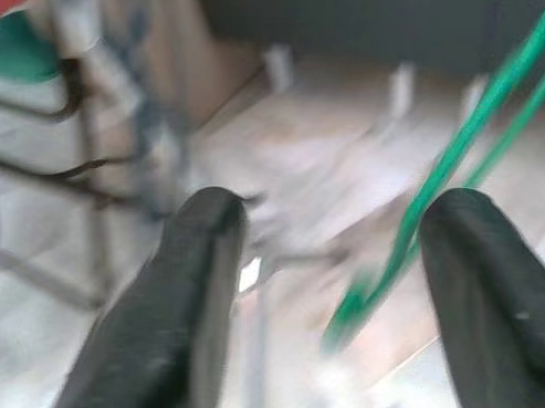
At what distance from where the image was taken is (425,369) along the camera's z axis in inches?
29.45

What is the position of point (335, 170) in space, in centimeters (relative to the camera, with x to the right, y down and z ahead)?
(16.0, -8.2, 110.3)

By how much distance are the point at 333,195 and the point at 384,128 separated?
0.271 meters

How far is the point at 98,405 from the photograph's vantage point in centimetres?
6.4

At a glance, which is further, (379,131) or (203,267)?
(379,131)

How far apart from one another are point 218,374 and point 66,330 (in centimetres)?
97.4

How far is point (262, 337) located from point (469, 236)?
2.646 ft

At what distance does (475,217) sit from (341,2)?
963mm

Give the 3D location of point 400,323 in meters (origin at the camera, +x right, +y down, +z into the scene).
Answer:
(0.239, 0.223, 0.810)

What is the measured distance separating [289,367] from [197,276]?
0.784 m

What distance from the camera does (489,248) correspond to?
78 millimetres

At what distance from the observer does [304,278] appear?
3.007 feet

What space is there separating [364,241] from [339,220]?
0.263 ft

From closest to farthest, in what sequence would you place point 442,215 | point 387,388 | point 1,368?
1. point 442,215
2. point 387,388
3. point 1,368

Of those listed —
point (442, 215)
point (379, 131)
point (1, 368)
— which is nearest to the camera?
point (442, 215)

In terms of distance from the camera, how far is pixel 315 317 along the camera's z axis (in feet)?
2.799

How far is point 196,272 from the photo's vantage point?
0.236ft

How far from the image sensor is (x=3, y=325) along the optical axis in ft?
3.218

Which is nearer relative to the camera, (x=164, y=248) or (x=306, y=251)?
(x=164, y=248)

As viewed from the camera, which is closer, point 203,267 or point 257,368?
point 203,267

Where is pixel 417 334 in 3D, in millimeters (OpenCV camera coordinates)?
(265, 238, 791)

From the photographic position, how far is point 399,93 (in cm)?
116.1

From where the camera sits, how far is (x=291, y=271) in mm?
936
